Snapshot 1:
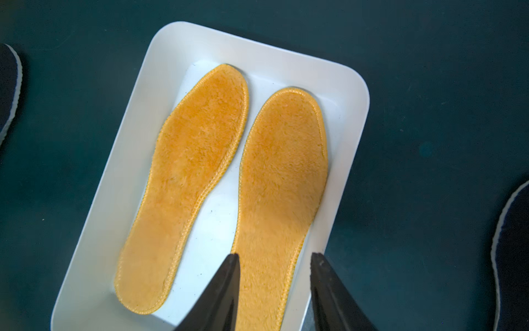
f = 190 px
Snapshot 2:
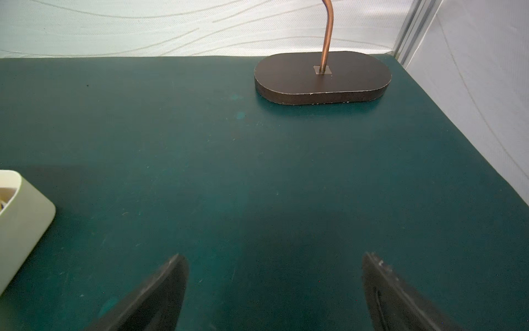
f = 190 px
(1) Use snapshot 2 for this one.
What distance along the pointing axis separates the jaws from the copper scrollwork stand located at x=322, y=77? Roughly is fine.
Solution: Counting only the direction the gripper points, the copper scrollwork stand located at x=322, y=77 is ahead of the jaw tips by 26 centimetres.
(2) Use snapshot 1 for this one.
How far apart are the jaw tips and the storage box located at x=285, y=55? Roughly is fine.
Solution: Distance from the claw tips to the storage box located at x=285, y=55 is estimated at 15 centimetres.
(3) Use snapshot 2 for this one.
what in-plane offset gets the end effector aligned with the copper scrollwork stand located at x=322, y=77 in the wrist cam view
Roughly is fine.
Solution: You point straight at the copper scrollwork stand located at x=322, y=77 after moving 9 centimetres to the right and 7 centimetres up.
